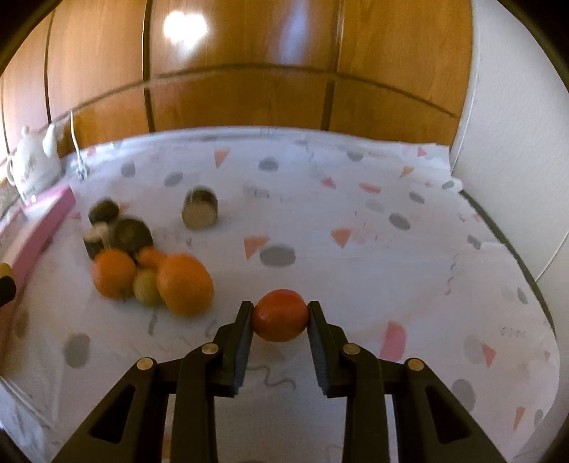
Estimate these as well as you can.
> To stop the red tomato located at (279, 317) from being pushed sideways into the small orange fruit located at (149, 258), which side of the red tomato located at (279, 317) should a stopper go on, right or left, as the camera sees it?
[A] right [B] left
B
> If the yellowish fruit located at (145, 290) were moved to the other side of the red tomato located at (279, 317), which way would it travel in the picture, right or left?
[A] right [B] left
A
